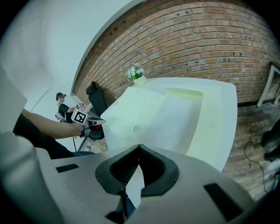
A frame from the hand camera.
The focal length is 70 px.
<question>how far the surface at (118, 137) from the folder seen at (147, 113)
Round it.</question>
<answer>About 0.19 m.</answer>
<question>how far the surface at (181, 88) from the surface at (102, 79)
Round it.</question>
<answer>About 1.19 m.</answer>
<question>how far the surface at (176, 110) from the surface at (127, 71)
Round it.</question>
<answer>About 0.48 m.</answer>
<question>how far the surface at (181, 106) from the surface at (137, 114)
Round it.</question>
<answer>About 0.21 m.</answer>
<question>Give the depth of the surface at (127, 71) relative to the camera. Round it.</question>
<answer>About 0.51 m.</answer>
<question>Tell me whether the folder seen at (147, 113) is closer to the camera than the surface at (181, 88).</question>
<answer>No.</answer>
